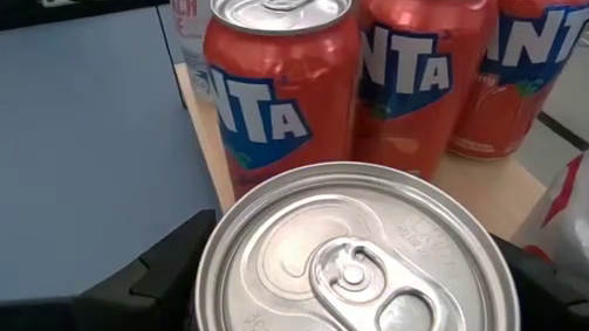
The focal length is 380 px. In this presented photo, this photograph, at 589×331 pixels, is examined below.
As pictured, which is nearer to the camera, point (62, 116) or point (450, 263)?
point (450, 263)

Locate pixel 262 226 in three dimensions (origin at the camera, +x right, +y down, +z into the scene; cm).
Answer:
(-0.7, 1.4, 8.4)

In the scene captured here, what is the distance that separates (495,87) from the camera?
0.214 meters

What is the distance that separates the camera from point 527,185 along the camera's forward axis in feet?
0.793

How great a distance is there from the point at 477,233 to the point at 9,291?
28.4 cm

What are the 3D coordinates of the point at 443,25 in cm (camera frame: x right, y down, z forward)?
(6.3, -5.9, 15.9)

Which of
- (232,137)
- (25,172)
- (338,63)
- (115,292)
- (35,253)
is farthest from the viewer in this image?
(25,172)

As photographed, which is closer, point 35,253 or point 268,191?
point 268,191

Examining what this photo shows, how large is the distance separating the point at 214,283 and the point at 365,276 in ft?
0.098

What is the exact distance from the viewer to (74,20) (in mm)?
522

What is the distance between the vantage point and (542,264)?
75 mm

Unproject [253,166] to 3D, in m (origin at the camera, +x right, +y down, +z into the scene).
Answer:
(-0.018, 0.001, 0.171)

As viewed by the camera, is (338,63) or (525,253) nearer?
(525,253)

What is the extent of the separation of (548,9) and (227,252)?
0.636 ft

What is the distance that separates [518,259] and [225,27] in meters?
0.118

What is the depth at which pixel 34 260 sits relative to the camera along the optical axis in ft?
0.856

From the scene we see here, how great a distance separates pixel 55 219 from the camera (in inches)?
11.28

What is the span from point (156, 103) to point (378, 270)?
36.2cm

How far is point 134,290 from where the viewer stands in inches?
2.51

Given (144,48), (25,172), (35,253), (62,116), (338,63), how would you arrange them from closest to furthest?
1. (338,63)
2. (35,253)
3. (25,172)
4. (62,116)
5. (144,48)

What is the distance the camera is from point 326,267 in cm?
7.6

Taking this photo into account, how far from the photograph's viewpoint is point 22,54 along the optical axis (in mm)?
456

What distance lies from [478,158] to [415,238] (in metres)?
0.199
